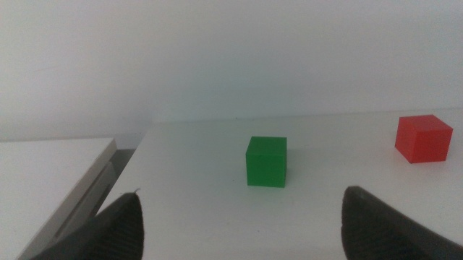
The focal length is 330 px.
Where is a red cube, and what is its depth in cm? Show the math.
Pixel: (425, 139)
Endpoints: (423, 115), (423, 162)
Size in the image = 162 - 115 = 47 px
True size: about 7.0 cm
Distance = focal length * true size / size in the image = 330 * 7.0 / 47 = 49.1 cm
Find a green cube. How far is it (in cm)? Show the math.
Pixel: (267, 160)
Endpoints: (266, 136), (266, 186)
Size in the image = 186 - 136 = 50 px
True size: about 7.1 cm
Distance = focal length * true size / size in the image = 330 * 7.1 / 50 = 46.9 cm
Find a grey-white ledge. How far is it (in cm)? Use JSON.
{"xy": [51, 173], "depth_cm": 51.4}
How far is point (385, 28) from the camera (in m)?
0.585
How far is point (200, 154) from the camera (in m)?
0.540
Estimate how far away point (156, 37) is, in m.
0.597
